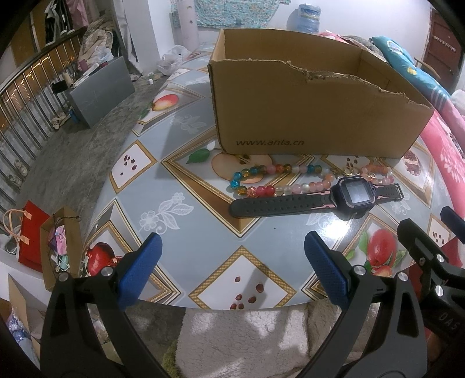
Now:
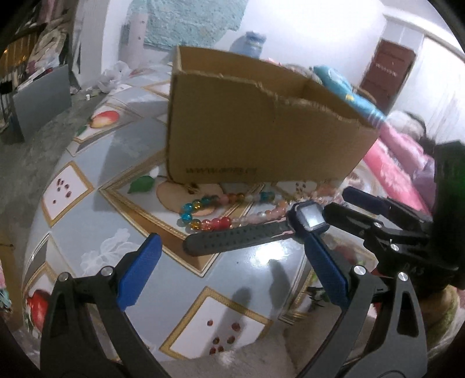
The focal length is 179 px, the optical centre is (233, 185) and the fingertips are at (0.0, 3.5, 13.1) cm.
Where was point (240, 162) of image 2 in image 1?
[286, 136]
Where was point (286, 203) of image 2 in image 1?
[332, 177]
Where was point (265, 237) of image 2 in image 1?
[306, 208]
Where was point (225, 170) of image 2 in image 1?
[273, 143]
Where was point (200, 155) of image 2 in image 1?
[248, 129]
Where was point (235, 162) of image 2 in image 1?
[282, 136]
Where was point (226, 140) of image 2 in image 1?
[271, 114]
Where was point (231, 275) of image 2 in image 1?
[266, 239]
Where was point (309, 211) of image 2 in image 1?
[354, 187]
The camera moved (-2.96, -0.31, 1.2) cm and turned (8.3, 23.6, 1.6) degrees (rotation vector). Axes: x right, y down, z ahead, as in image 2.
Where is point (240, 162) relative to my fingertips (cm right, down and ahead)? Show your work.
Same point in image 1: (286, 136)
Lens distortion: too large to triangulate
Estimated depth: about 18.0 cm
Right of the camera = (x - centre x) * depth / focal length = (240 - 233) * 18.0 / 179 = 0.7 cm
Down from the camera = (y - centre y) * depth / focal length = (162 - 185) * 18.0 / 179 = -2.3 cm
From the fingertips = (right, down, depth) - fingertips = (0.7, -2.3, 18.0) - (0.0, 3.5, 13.1) = (0.7, -5.8, 4.9) cm
Between the fingers? no
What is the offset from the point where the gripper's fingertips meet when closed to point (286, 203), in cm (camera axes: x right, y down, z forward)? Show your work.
Same point in image 1: (332, 177)
Lens distortion: too large to triangulate
Estimated depth: about 19.7 cm
Right of the camera: about 6.0 cm
Down from the camera: about 2.1 cm
From the fingertips = (right, down, depth) - fingertips = (6.0, 2.1, 19.7) - (0.0, 3.5, 13.1) = (6.0, -1.4, 6.6) cm
Between the fingers? no
